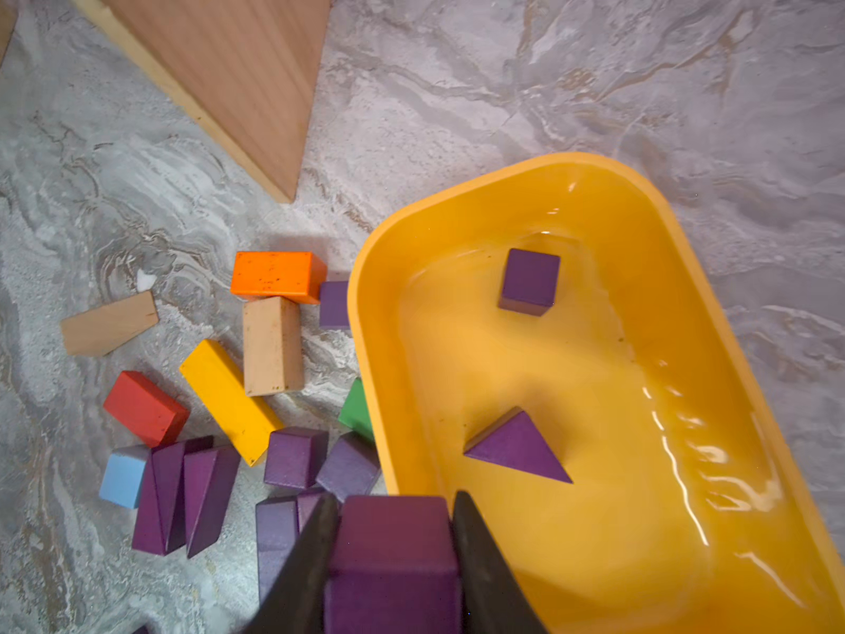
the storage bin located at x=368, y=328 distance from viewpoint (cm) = 19.7
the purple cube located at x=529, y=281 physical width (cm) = 3.0
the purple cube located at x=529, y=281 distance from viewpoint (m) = 0.207
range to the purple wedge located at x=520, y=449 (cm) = 19.2
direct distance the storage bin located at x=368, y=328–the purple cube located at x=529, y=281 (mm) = 97
